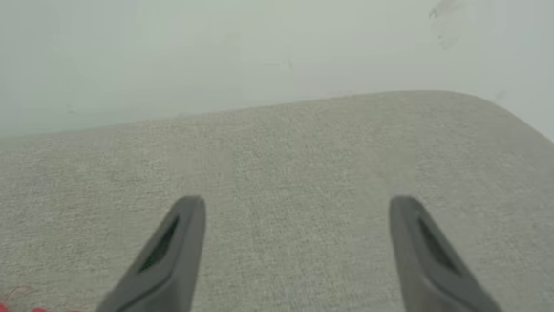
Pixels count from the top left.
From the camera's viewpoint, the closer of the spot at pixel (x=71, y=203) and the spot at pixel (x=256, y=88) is the spot at pixel (x=71, y=203).
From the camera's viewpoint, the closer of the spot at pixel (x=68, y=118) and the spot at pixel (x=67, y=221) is the spot at pixel (x=67, y=221).
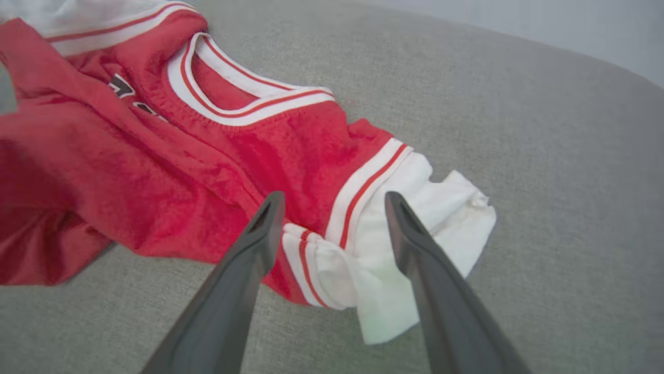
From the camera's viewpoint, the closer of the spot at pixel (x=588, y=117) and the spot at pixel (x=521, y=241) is the spot at pixel (x=521, y=241).
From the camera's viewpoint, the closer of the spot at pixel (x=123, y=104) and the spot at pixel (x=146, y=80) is the spot at pixel (x=123, y=104).
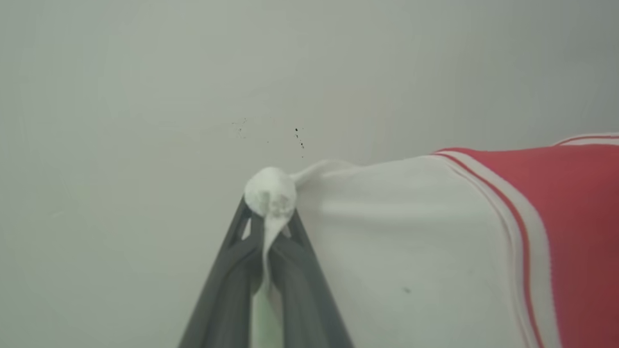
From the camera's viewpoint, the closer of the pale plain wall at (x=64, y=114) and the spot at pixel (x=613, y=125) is the pale plain wall at (x=64, y=114).
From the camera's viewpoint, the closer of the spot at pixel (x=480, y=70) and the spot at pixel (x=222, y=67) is the spot at pixel (x=222, y=67).
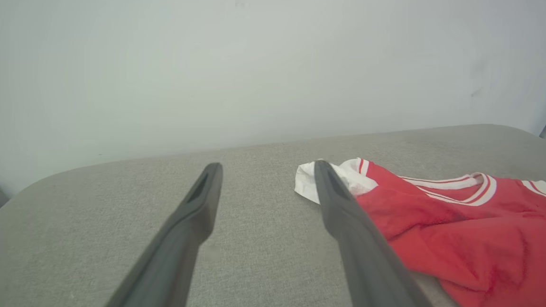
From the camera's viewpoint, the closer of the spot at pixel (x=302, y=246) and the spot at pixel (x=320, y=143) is the spot at pixel (x=302, y=246).
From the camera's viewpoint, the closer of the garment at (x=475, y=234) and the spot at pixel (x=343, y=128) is the garment at (x=475, y=234).
